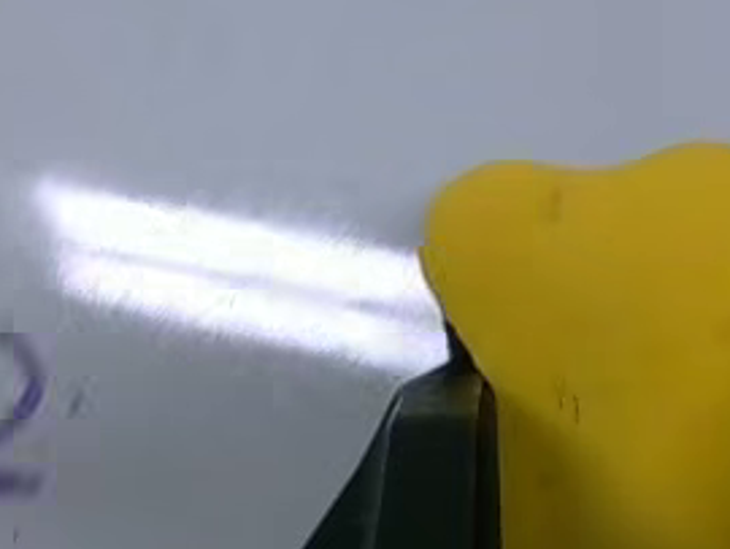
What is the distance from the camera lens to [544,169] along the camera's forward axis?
10.1 centimetres

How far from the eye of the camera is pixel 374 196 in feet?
0.405

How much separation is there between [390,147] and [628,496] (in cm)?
5.2

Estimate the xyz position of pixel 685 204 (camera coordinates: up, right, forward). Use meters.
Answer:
(0.007, 0.030, 0.097)

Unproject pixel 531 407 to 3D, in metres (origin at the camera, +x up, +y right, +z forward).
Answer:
(-0.012, 0.015, 0.094)

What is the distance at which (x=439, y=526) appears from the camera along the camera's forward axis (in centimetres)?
7.0

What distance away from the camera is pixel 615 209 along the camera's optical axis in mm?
99

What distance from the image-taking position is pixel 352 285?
4.80 inches

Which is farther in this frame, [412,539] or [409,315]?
[409,315]

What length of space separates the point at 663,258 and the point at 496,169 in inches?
0.72

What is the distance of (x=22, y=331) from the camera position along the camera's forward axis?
13.2 centimetres

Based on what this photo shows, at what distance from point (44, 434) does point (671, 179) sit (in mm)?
76

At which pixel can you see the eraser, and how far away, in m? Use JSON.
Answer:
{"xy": [612, 455], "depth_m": 0.091}

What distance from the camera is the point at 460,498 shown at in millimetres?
72

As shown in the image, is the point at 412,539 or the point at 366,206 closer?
the point at 412,539

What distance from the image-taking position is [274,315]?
0.123m
